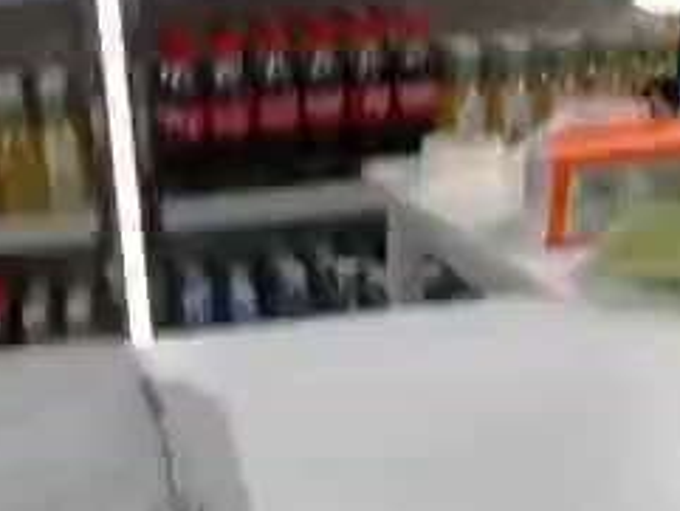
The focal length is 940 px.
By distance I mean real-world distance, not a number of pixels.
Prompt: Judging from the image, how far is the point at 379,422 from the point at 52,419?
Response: 17.8 cm

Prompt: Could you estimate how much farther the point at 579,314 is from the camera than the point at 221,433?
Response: 16.4 cm

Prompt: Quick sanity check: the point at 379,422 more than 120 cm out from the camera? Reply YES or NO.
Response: NO

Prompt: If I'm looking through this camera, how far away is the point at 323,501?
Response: 42.8 cm

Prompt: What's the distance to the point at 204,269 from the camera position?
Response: 140.8 cm

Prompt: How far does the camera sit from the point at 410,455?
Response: 47.0 cm

